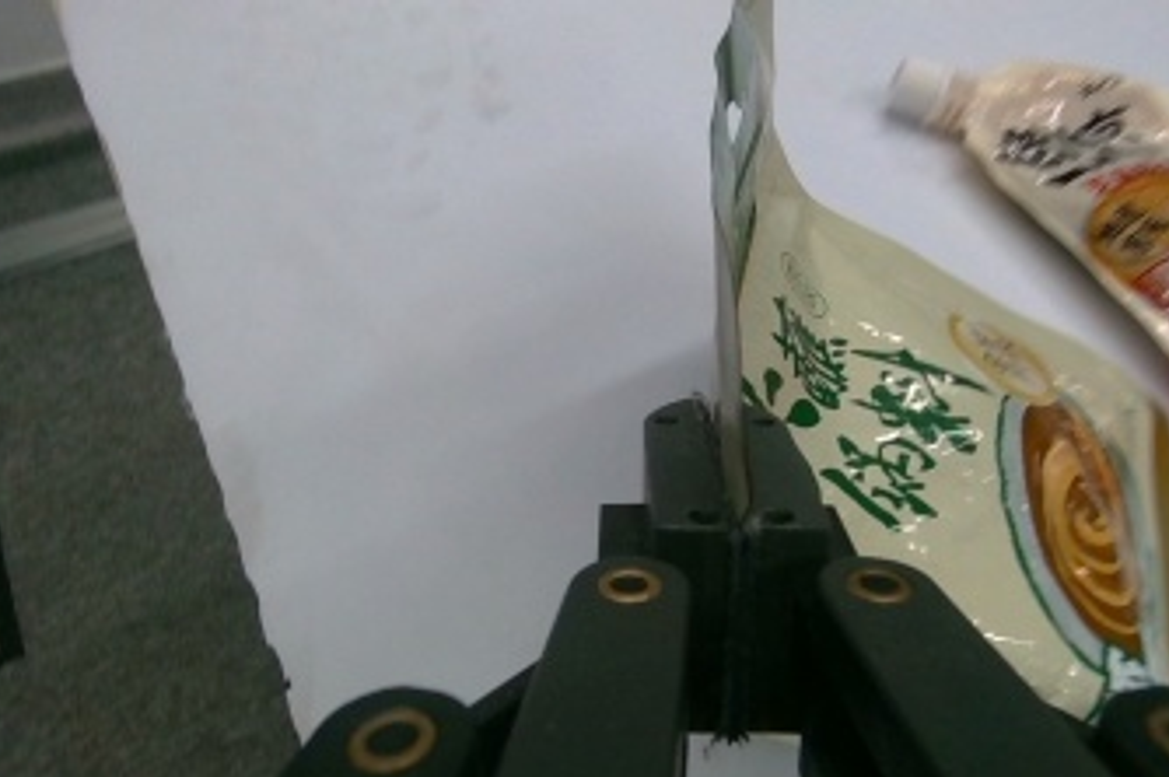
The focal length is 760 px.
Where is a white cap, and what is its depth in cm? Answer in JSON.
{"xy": [922, 89], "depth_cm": 26.4}
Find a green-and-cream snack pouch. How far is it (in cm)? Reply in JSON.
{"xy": [967, 502], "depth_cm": 17.4}
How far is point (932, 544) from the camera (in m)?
0.169
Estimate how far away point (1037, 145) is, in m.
0.260
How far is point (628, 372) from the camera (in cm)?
20.6
